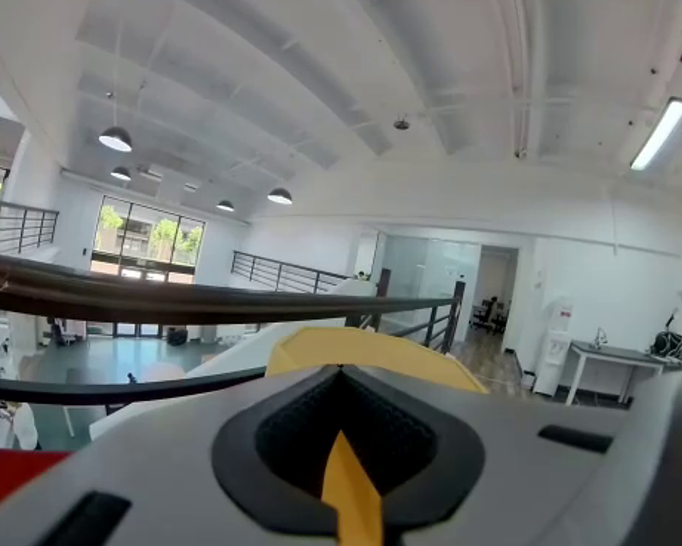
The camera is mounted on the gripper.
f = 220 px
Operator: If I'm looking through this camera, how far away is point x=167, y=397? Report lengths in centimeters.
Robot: The depth is 37.8cm.
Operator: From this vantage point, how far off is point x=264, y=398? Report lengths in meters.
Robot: The depth is 0.072m.
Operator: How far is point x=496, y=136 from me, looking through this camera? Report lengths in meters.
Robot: It's 3.032m away.
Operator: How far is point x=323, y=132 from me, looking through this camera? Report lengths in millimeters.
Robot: Point x=323, y=132 sits about 3703mm away.
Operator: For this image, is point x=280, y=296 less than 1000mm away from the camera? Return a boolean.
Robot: true
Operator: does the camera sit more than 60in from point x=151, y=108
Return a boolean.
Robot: true
